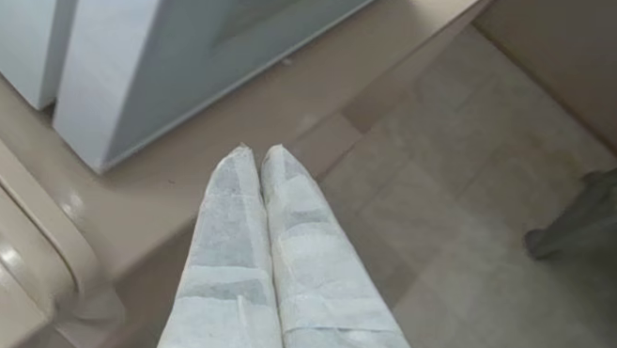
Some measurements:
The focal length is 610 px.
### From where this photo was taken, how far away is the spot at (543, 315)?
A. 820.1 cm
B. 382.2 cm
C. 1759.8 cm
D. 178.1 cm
D

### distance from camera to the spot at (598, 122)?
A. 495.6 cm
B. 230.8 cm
B

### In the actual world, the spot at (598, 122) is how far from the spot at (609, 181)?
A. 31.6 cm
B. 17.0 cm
A

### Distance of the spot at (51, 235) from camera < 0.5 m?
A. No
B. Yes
B

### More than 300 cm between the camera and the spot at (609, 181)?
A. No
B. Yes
A

